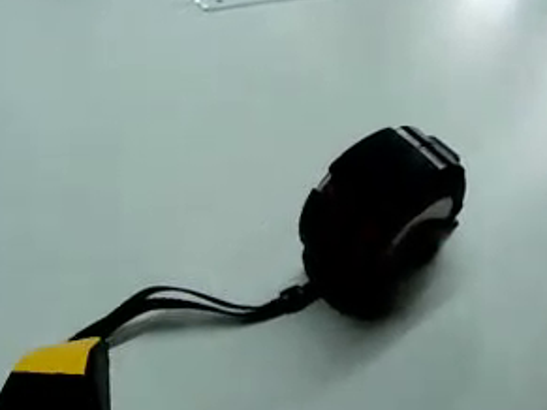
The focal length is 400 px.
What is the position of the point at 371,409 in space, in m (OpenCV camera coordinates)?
(0.043, 0.102, 0.174)

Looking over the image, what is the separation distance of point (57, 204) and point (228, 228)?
4.95 inches

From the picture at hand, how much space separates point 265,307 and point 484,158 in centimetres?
23.2

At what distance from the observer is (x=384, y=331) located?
203 mm

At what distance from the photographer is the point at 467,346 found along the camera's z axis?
0.195 meters

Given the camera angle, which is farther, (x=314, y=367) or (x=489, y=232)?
(x=489, y=232)

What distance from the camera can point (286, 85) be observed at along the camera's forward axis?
0.368 meters

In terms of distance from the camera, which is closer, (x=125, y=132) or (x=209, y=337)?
(x=209, y=337)

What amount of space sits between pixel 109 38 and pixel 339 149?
322 mm

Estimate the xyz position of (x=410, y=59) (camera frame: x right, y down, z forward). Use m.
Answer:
(0.161, -0.174, 0.433)

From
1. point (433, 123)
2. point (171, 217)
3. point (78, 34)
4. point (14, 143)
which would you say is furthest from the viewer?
point (78, 34)

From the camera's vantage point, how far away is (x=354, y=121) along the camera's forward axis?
33.3 cm

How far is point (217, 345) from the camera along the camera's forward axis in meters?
0.195

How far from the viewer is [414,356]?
19.3 centimetres

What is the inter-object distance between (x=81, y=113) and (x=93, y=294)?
18.3 cm

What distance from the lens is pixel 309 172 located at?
0.286 meters

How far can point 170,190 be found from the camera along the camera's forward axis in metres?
0.266

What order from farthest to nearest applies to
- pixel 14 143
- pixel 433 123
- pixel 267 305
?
pixel 433 123, pixel 14 143, pixel 267 305

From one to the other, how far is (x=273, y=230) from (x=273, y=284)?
0.039m

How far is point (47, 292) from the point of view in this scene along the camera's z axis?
207 mm

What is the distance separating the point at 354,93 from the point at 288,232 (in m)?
0.184

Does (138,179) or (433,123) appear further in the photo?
(433,123)

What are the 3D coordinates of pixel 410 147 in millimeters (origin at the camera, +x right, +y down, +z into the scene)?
(61, -25, 169)
